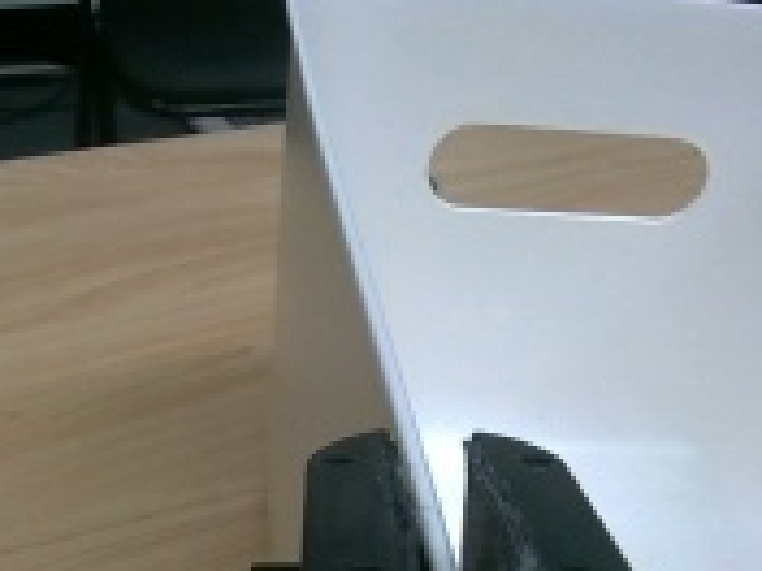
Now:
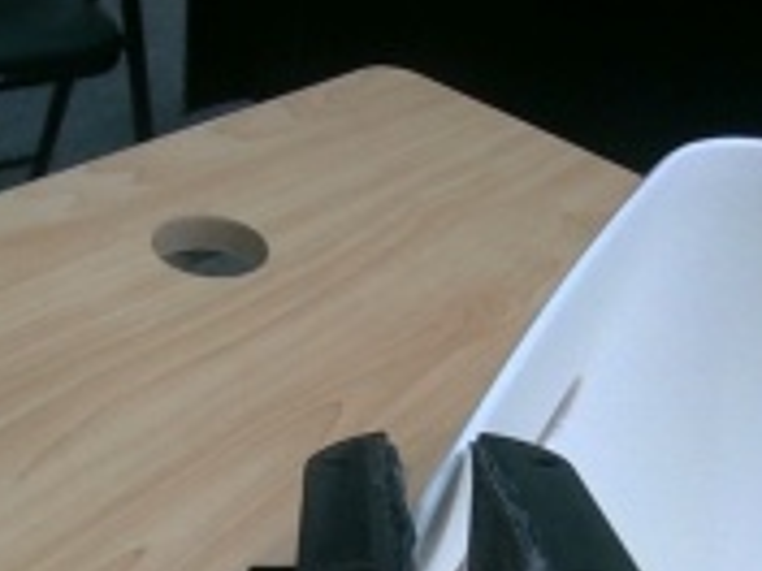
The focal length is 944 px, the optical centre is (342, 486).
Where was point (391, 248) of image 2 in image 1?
[546, 206]
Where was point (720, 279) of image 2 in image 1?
[698, 143]
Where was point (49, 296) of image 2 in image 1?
[249, 194]
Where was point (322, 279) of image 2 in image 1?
hidden
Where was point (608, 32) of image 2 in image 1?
out of view
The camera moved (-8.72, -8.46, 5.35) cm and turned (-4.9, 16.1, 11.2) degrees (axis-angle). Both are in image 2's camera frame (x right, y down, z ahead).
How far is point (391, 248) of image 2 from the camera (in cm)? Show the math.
In image 1: (546, 206)
Lens distortion: small
Corrected for the turn = (546, 206) rotated by (4.9, -16.1, -11.2) degrees = (214, 111)
Shift in x = 214 - 391 = -177 px
Pixels from centre = 214 - 342 = -128 px
Depth = (focal length * move right - pixels from centre * move ahead) / shift = (944 * (-8.72) - (-128) * 5.35) / (-177) = (-8231.68 - (-684.8)) / (-177) = -7546.88 / (-177) = 42.6 cm
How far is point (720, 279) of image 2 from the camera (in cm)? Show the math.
In image 1: (698, 143)
Lens distortion: small
Corrected for the turn = (698, 143) rotated by (4.9, -16.1, -11.2) degrees = (348, 33)
Shift in x = 348 - 720 = -372 px
Pixels from centre = 348 - 342 = 6 px
Depth = (focal length * move right - pixels from centre * move ahead) / shift = (944 * (-8.72) - 6 * 5.35) / (-372) = (-8231.68 - 32.1) / (-372) = -8263.78 / (-372) = 22.2 cm
